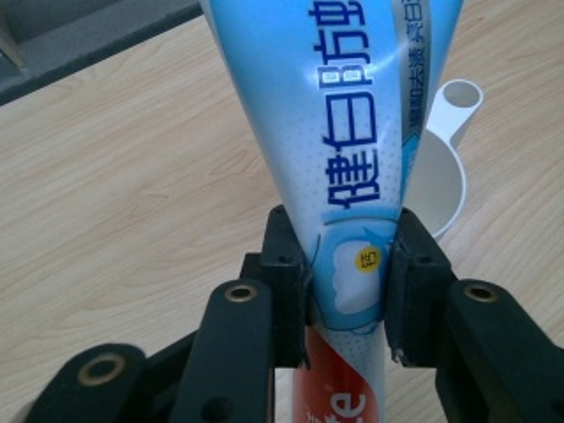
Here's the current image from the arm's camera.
Checking: how far is point (237,309) from my camera right now? Measure in centimeters.
Answer:
The distance from the camera to point (237,309) is 6.7 cm.
Tell me how far into the scene point (263,358) sits, measured from the camera. Measure in centimeters.
Answer:
Point (263,358) is at a depth of 5.6 cm.
Would point (46,23) be farther from the viewpoint than point (483,244)?
Answer:
yes
Could you estimate how far point (122,275) is from the camera? Measure in centimeters.
Answer:
The camera is separated from point (122,275) by 28.1 cm.
